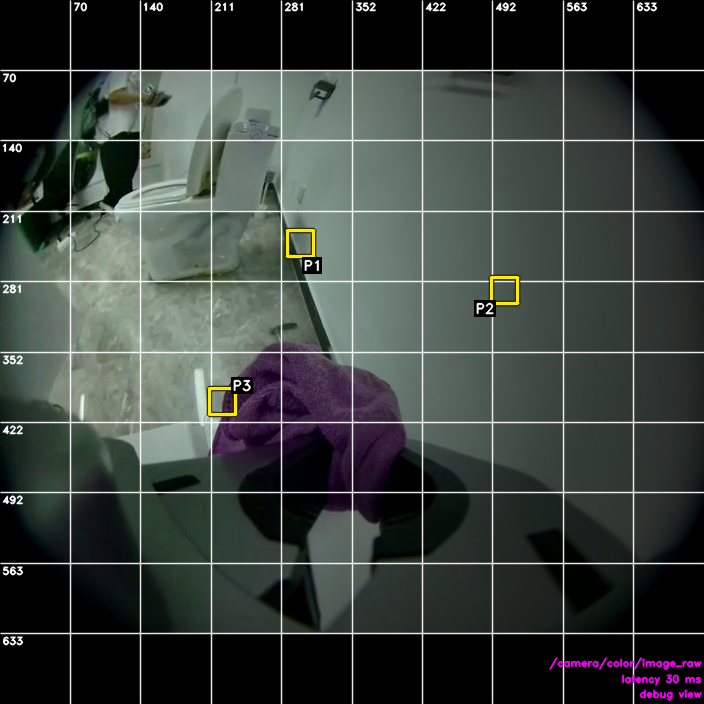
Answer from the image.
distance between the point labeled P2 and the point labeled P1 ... 977 millimeters
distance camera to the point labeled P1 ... 826 millimeters
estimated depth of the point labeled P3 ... 478 millimeters
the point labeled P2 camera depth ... 198 millimeters
